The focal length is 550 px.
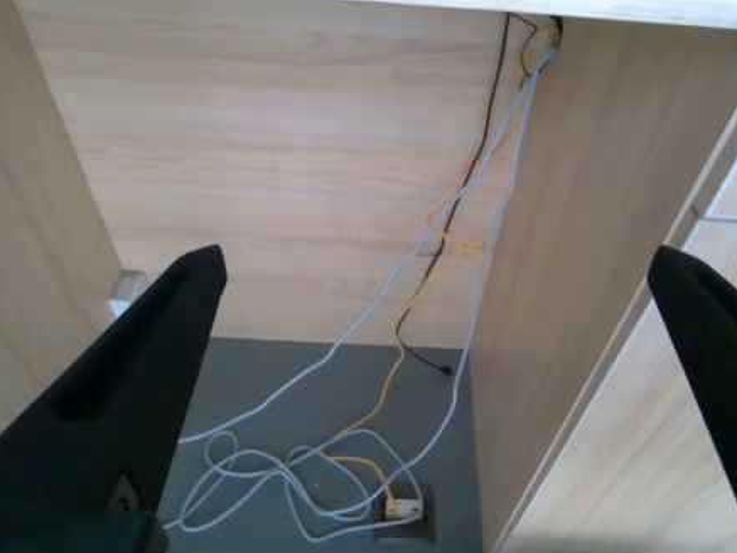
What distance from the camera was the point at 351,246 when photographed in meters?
1.086

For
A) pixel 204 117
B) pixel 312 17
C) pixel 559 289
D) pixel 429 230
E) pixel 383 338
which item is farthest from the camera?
pixel 383 338

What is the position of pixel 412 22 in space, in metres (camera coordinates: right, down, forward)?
(0.061, -0.345, 0.797)

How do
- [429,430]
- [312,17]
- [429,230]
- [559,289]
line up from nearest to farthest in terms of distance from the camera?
[559,289], [312,17], [429,230], [429,430]

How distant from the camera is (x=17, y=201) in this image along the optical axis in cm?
85.7

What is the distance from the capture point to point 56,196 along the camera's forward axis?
0.944 m

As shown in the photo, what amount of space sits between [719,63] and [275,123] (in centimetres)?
67.7

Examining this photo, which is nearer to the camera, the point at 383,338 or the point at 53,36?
the point at 53,36

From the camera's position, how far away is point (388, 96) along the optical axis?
0.872 m

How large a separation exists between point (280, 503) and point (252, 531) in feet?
0.219

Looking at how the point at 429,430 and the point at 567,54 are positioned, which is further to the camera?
the point at 429,430

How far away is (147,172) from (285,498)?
63.0 centimetres

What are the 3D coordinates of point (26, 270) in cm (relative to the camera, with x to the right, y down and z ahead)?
(-50.0, -0.7, 88.5)

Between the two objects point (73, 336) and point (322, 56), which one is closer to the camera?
point (322, 56)

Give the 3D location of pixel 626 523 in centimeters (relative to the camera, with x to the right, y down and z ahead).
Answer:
(35.1, 33.7, 76.5)

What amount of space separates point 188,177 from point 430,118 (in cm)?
42.6

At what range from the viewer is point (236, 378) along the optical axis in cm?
123.2

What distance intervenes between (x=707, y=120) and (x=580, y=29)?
0.336 m

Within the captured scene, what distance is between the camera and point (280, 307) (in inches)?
48.12

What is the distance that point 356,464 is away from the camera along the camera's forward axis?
1108 millimetres

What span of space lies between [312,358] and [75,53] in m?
0.702

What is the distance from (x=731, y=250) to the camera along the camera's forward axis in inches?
15.64

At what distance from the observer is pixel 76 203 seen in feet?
3.276
